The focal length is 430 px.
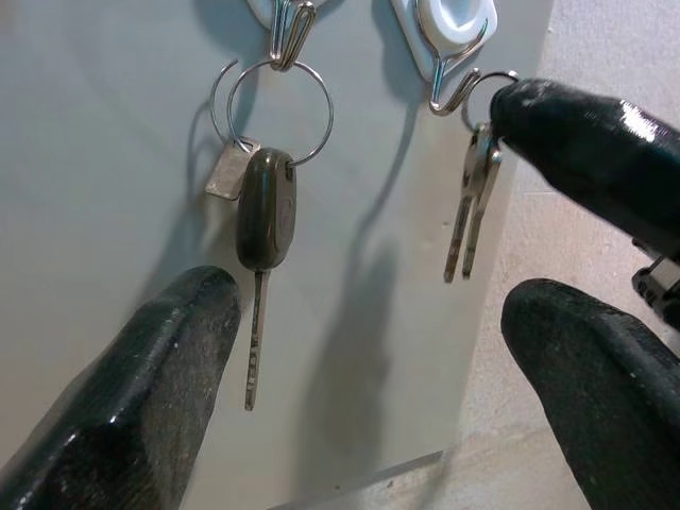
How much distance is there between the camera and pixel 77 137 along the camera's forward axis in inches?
4.20

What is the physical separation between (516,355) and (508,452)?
21.1cm

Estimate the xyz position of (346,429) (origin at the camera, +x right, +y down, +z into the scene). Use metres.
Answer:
(0.000, 0.074, 0.184)

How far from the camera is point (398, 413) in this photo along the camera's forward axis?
0.200 meters

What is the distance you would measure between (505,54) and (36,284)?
0.180m

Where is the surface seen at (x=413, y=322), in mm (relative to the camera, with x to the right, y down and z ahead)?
(29, 30, 188)

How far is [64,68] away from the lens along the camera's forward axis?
4.00 inches

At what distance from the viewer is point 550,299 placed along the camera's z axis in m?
0.088

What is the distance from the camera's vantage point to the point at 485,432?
25.1 cm

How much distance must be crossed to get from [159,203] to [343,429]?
0.119 m

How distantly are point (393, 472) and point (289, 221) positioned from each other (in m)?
0.151

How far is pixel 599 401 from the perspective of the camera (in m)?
0.070

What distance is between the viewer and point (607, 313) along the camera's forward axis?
0.076m

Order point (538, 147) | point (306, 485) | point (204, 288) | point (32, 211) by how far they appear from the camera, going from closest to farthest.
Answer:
point (204, 288)
point (32, 211)
point (538, 147)
point (306, 485)

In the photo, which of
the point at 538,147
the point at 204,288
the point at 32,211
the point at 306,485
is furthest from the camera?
the point at 306,485

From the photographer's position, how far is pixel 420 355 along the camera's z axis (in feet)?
0.644

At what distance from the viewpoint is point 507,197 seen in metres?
0.202

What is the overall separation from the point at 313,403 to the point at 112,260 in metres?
0.092

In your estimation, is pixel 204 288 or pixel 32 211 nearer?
pixel 204 288

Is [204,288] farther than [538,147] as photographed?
No

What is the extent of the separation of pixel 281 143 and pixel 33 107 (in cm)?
6.3

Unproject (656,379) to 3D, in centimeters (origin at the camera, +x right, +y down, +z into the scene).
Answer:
(4.4, 1.8, 6.2)

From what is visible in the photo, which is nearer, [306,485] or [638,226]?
[638,226]
